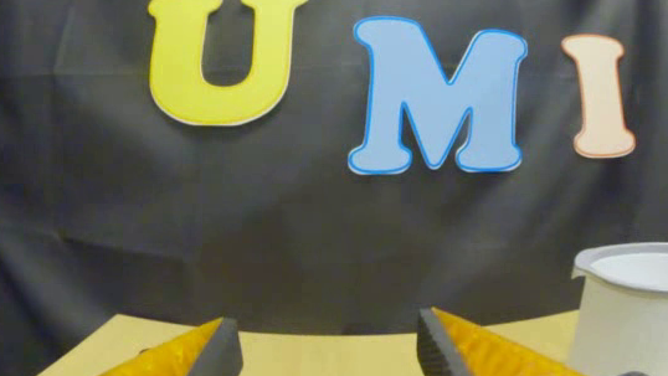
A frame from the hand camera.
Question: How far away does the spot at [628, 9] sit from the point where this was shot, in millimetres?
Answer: 558 mm

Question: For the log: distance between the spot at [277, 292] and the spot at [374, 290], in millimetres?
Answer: 157 mm

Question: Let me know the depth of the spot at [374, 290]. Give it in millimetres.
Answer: 630 mm

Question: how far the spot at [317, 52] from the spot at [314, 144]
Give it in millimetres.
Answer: 162 mm

